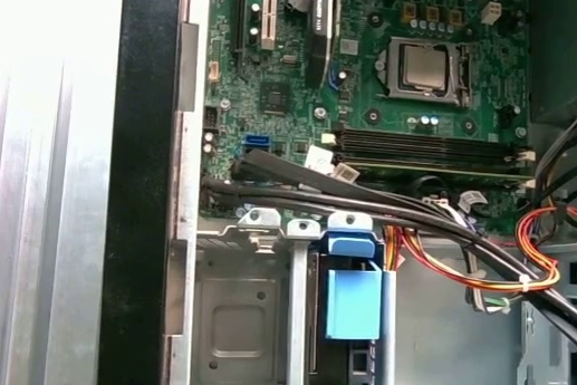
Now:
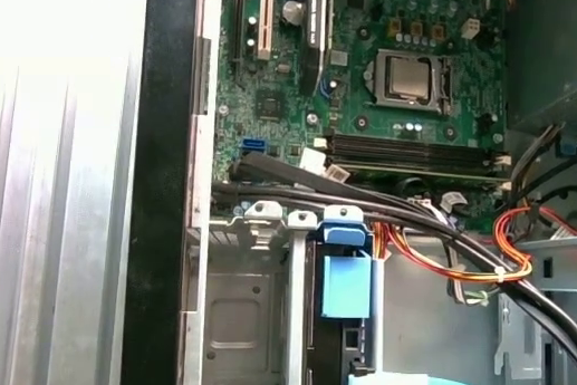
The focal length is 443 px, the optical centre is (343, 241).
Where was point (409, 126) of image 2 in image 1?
[424, 120]
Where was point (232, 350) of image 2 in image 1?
[236, 360]
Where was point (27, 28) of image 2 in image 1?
[19, 19]
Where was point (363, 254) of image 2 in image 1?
[373, 267]
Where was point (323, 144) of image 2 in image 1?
[331, 140]
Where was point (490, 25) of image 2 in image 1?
[513, 8]
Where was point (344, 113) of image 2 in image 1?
[354, 106]
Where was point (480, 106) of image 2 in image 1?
[501, 97]
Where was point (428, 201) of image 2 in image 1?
[444, 201]
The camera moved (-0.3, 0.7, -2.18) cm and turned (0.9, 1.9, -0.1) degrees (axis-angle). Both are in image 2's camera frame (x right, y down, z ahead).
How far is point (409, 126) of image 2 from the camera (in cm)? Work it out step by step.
Match in image 1: (424, 120)
Lens distortion: small
Without the rotation = (424, 120) rotated by (-0.9, -1.9, 0.1) degrees = (409, 128)
Shift in y = 128 - 126 = 2 px, too small to triangulate
Depth: about 35.1 cm
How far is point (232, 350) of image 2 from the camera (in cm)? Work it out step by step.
Match in image 1: (236, 360)
Lens distortion: small
Without the rotation = (236, 360) rotated by (-0.9, -1.9, 0.1) degrees = (220, 368)
Shift in y = 368 - 350 = 18 px
Pixels from centre = 368 - 241 = 127 px
Depth = (focal length * move down - pixels from centre * move ahead) / shift = (443 * 0.7 - 127 * (-2.18)) / 18 = (310.1 - (-276.86)) / 18 = 586.96 / 18 = 32.6 cm
